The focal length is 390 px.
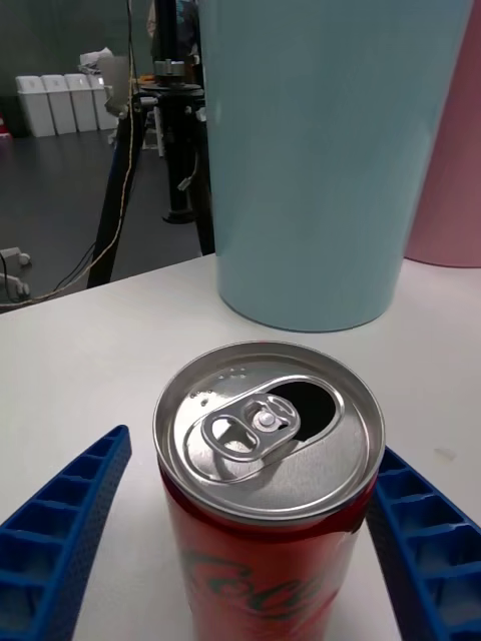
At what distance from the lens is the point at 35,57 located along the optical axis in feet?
17.012

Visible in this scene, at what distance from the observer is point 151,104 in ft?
1.904

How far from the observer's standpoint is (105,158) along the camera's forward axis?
14.730 feet

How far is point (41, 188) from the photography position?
11.793ft

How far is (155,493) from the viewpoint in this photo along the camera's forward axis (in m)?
0.184

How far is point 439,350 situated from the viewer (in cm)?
26.9

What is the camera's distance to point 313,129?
0.670ft

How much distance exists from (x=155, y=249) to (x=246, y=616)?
2489 millimetres

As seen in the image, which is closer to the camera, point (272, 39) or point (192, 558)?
point (192, 558)

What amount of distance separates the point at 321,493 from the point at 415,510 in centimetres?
4.6

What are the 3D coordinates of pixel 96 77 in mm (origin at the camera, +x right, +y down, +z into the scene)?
(-1954, -3376, 5365)

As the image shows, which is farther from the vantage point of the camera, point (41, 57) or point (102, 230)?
point (41, 57)

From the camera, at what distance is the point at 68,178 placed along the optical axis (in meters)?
3.837

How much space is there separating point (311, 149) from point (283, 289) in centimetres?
9.2

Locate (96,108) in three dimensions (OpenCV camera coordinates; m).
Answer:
(-1.983, -2.991, 5.452)

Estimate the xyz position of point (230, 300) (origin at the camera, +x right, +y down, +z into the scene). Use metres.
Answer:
(-0.006, -0.017, 0.307)

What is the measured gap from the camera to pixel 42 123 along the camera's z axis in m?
5.298

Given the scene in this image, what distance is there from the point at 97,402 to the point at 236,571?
0.564 feet

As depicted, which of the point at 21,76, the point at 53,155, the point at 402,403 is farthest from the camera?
the point at 21,76

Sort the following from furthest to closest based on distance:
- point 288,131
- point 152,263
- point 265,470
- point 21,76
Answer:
point 21,76 > point 152,263 > point 288,131 > point 265,470

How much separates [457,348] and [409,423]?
0.087 meters

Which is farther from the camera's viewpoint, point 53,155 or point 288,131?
point 53,155

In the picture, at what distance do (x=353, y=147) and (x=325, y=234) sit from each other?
5.1 cm
